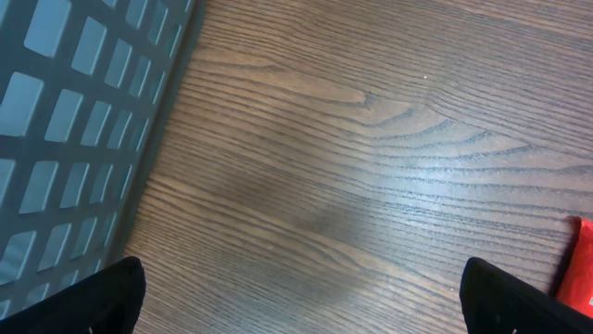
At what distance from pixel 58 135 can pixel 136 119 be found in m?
0.066

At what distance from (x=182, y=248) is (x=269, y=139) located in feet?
0.391

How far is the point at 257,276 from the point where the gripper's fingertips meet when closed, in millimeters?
169

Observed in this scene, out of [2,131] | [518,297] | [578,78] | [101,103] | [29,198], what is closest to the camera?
[518,297]

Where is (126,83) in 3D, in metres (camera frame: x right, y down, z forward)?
(-0.105, -0.052, 0.183)

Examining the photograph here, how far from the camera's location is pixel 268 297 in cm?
24.9

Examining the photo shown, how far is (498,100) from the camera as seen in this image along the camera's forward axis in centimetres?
23.9

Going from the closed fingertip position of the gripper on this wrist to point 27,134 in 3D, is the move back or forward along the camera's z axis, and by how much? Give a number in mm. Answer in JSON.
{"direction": "forward", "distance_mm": 32}

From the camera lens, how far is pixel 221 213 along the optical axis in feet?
0.842

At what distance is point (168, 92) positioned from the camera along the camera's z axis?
25.0 centimetres

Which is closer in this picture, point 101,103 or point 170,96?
point 101,103

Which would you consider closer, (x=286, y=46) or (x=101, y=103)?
(x=101, y=103)

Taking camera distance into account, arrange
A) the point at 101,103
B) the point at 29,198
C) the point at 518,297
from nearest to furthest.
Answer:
the point at 518,297
the point at 29,198
the point at 101,103

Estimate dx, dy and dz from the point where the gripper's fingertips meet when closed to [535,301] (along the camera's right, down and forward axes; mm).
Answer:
(54, -4, -29)

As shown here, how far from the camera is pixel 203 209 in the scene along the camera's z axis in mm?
259

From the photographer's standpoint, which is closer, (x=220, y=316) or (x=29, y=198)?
(x=29, y=198)

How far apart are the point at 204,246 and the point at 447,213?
0.202 m

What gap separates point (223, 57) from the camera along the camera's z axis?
0.265 metres

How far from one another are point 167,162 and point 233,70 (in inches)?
3.91

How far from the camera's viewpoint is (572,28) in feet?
0.778

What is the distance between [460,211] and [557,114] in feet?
0.352

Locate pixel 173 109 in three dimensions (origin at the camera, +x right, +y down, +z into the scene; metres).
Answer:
(-0.111, -0.051, 0.267)

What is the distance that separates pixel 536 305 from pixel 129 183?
24.1cm

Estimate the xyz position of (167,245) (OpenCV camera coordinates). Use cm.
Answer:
(-11.4, 6.7, 26.0)

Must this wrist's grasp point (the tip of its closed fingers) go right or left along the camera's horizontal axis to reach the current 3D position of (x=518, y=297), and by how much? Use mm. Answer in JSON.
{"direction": "right", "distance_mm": 51}

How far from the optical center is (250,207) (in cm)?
25.4

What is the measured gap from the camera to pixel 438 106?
0.800ft
